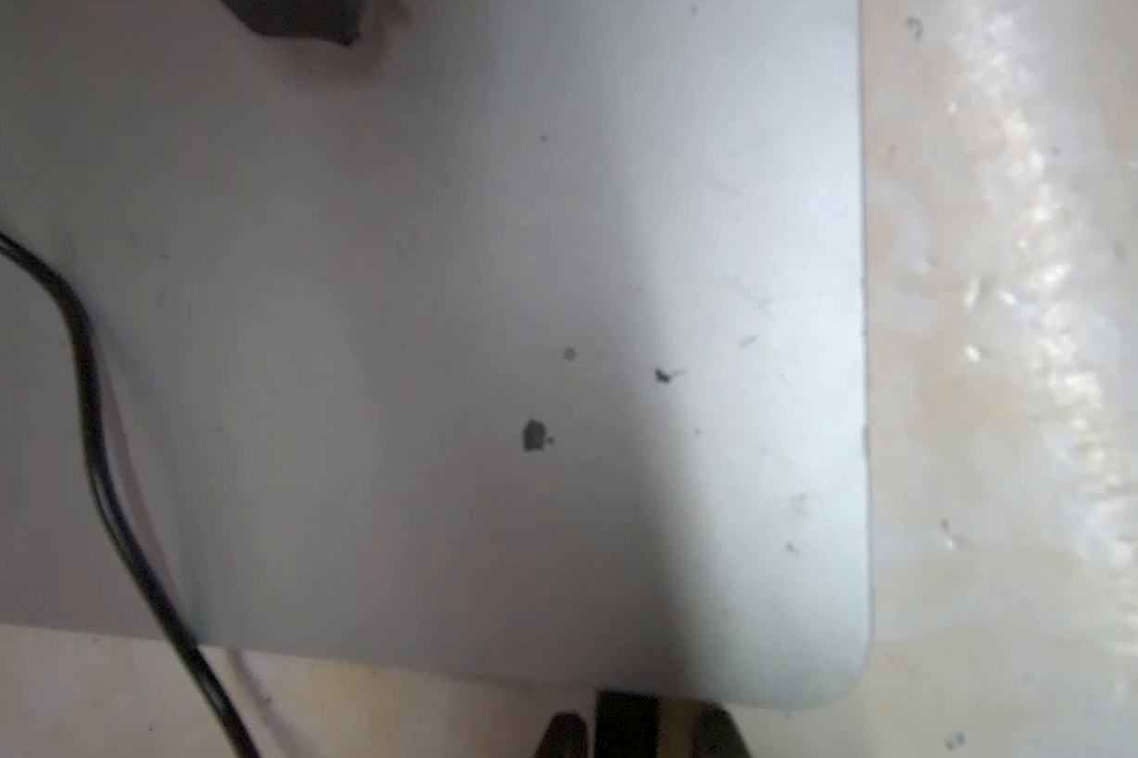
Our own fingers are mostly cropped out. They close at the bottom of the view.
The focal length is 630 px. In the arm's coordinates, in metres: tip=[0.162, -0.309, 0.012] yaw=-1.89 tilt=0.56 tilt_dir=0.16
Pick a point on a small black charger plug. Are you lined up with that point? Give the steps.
Small black charger plug: pixel (627, 742)
Going straight down, the gripper lands at: (631, 742)
Gap right in the picture ≈ 0.000 m
Gap up in the picture ≈ 0.001 m
Picture right, in the arm's axes = (cos(yaw), sin(yaw)) = (cos(-1.89), sin(-1.89)) = (-0.314, -0.949)
Picture up, in the arm's axes = (-sin(yaw), cos(yaw)) = (0.949, -0.314)
Move = gap right * picture right + gap up * picture up = 0.000 * (-0.314, -0.949) + 0.001 * (0.949, -0.314) = (0.001, 0.000) m
Goal = tip + move = (0.162, -0.309) + (0.001, 0.000) = (0.163, -0.309) m
Distance to move = sqrt(0.001^2 + 0.000^2) = 0.001 m
Lined up (within 0.02 m)? 0.001 < 0.02, so yes
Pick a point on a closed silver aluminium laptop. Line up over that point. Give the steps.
Closed silver aluminium laptop: pixel (360, 322)
Going straight down, the gripper lands at: (631, 742)
Gap right in the picture ≈ -0.039 m
Gap up in the picture ≈ 0.061 m
Picture right, in the arm's axes = (cos(yaw), sin(yaw)) = (cos(-1.89), sin(-1.89)) = (-0.314, -0.949)
Picture up, in the arm's axes = (-sin(yaw), cos(yaw)) = (0.949, -0.314)
Move = gap right * picture right + gap up * picture up = -0.039 * (-0.314, -0.949) + 0.061 * (0.949, -0.314) = (0.070, 0.018) m
Goal = tip + move = (0.162, -0.309) + (0.070, 0.018) = (0.232, -0.291) m
Distance to move = sqrt(0.070^2 + 0.018^2) = 0.072 m
Already lined up (within 0.02 m)? 0.072 >= 0.02, so no
